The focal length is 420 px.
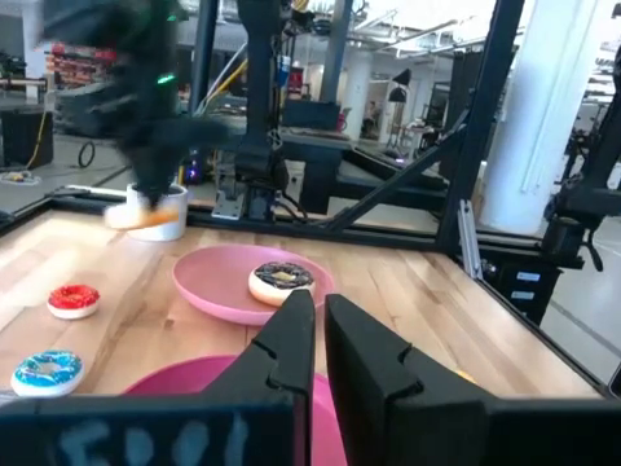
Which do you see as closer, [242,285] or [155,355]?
[155,355]

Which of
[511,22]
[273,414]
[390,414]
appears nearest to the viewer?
[273,414]

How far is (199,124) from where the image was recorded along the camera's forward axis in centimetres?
44.9

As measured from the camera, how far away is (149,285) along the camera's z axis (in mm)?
482

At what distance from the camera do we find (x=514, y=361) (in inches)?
18.15

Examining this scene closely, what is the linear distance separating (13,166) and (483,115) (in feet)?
12.154

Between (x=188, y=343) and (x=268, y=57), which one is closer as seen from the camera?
(x=188, y=343)

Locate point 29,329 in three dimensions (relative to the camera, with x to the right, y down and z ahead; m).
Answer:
(-0.259, 0.089, 0.366)

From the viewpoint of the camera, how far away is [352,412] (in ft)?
0.260

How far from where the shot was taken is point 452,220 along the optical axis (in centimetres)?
75.4

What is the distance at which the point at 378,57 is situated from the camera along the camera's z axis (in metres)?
3.772

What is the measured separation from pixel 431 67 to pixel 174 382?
13.021 feet

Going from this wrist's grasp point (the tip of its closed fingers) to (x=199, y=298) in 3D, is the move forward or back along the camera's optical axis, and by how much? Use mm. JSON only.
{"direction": "forward", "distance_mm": 312}

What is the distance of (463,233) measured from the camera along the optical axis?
2.337 feet

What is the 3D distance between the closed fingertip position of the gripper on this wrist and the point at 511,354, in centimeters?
44.1

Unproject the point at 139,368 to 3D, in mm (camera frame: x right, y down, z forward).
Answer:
(-144, 114, 341)

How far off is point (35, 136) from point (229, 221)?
11.592 ft

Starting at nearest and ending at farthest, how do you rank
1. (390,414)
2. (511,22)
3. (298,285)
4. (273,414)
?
1. (273,414)
2. (390,414)
3. (298,285)
4. (511,22)

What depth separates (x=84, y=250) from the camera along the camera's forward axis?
21.18 inches

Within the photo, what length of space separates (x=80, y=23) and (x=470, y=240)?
610mm

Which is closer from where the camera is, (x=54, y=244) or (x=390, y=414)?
(x=390, y=414)

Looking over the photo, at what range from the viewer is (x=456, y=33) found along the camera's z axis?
3.657m

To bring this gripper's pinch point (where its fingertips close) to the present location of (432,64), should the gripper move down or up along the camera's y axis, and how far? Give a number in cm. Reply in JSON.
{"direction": "up", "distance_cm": 150.1}

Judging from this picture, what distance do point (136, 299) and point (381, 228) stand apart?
0.463 metres

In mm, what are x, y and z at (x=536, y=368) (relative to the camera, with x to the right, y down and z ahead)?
(241, 145, 458)

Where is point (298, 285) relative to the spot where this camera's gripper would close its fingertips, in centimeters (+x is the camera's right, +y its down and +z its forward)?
(-1.8, 4.0, 37.5)

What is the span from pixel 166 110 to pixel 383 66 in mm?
3735
